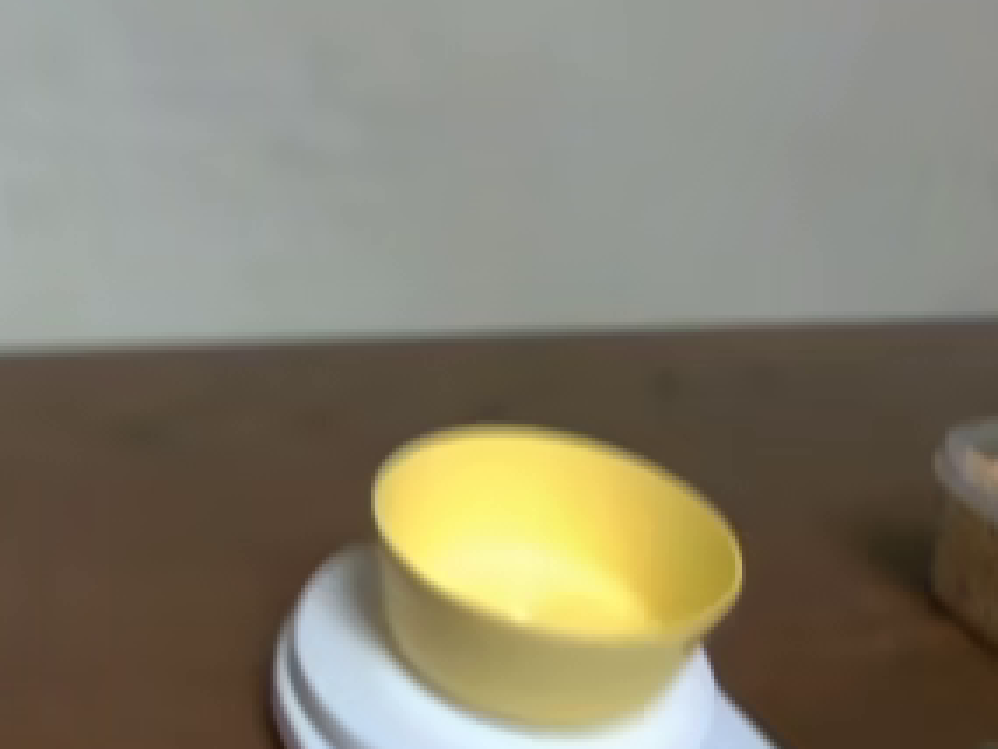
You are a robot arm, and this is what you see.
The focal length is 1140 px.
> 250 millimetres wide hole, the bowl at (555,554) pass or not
Yes
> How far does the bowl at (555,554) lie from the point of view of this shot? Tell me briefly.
Around 408 millimetres.
